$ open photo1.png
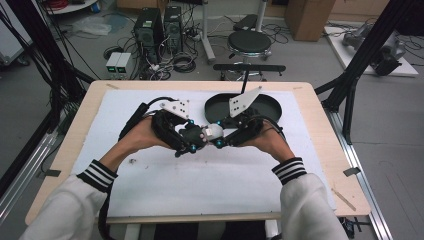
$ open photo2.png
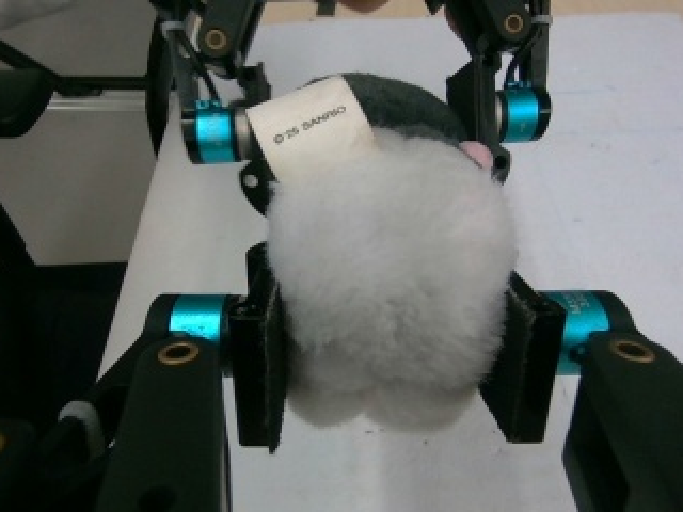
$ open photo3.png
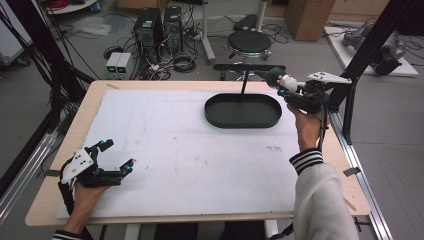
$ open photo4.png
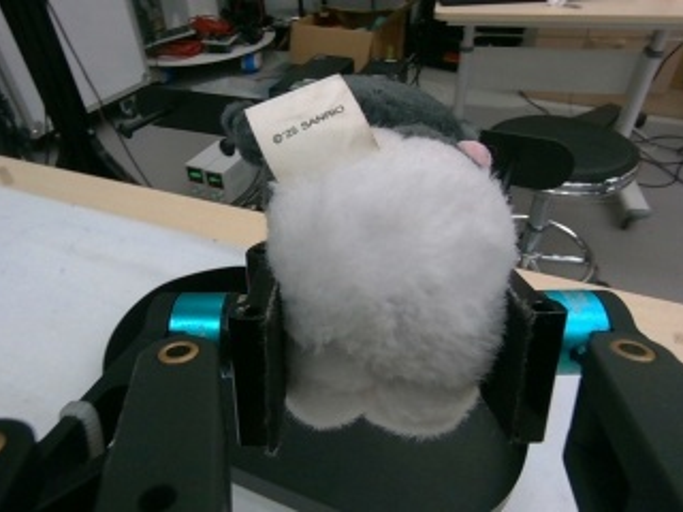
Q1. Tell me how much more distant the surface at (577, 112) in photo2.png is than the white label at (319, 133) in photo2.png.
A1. 30.0 centimeters

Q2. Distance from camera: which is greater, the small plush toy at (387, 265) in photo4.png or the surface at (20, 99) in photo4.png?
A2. The surface at (20, 99) in photo4.png

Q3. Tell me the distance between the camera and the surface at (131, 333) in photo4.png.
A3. 35.6 centimeters

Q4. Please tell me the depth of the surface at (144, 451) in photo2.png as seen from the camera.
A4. 5.0 centimeters

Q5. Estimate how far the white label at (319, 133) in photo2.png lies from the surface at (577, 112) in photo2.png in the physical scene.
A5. 37.6 centimeters

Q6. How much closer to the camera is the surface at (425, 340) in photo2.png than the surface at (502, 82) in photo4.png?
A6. 166.7 centimeters

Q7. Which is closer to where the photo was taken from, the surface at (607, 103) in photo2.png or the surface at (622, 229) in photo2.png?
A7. The surface at (622, 229) in photo2.png

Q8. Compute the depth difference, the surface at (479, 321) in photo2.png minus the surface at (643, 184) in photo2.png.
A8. -27.2 centimeters

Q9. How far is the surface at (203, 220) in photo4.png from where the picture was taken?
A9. 53.8 centimeters

